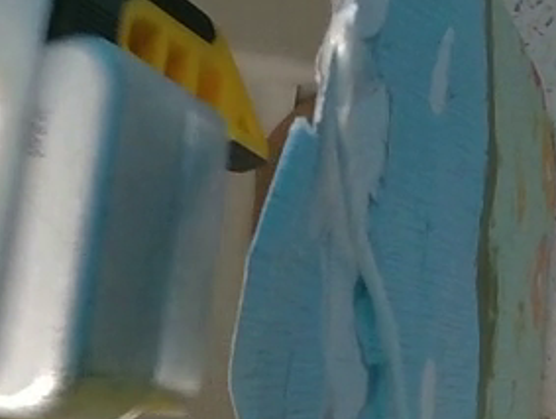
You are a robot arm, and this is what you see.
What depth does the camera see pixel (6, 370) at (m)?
Approximately 0.078 m

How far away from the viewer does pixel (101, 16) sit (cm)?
Approximately 8.7 cm

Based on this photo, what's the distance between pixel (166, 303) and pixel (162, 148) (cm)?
Approximately 1.8 cm

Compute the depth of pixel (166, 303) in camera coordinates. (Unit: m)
Approximately 0.088 m

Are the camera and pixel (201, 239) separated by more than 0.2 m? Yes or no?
No

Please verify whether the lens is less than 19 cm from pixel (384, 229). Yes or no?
Yes

